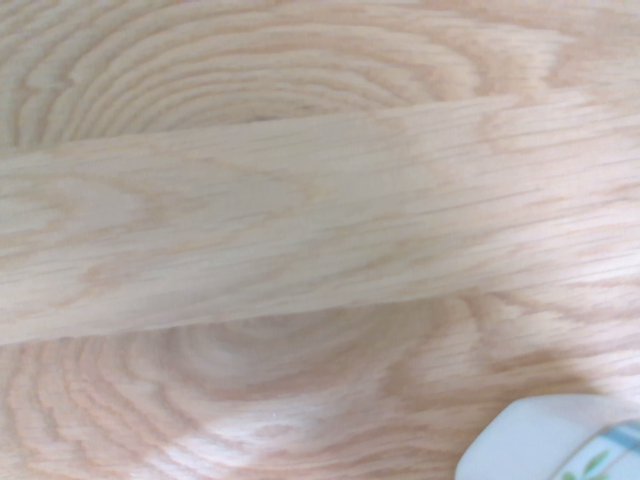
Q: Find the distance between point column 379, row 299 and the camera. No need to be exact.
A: 6in.
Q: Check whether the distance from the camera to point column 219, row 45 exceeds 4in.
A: Yes.
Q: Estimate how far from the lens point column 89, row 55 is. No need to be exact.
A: 6in.
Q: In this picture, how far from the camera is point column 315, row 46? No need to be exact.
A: 6in.
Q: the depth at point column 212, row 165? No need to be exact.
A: 6in.
